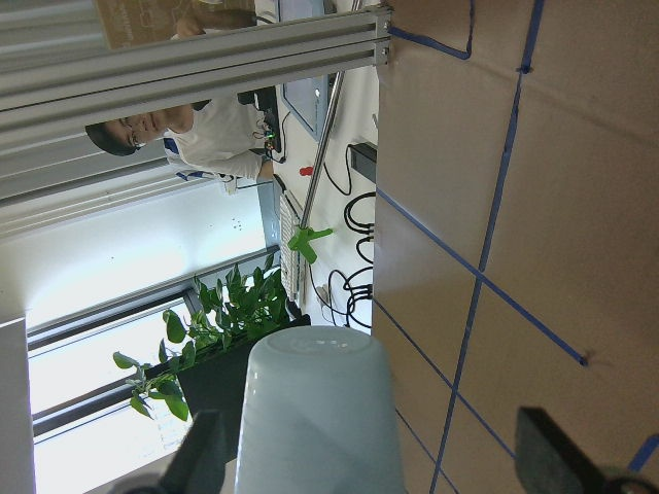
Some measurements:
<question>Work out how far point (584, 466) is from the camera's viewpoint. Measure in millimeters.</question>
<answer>About 111 mm.</answer>
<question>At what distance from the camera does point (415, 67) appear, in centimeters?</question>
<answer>That's 57.6 cm.</answer>
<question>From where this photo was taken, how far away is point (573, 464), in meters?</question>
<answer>I'd say 0.112 m.</answer>
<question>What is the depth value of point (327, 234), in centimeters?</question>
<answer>Its depth is about 117.5 cm.</answer>
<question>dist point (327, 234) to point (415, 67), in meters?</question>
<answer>Around 0.636 m, point to point.</answer>
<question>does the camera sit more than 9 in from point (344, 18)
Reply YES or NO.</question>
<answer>YES</answer>
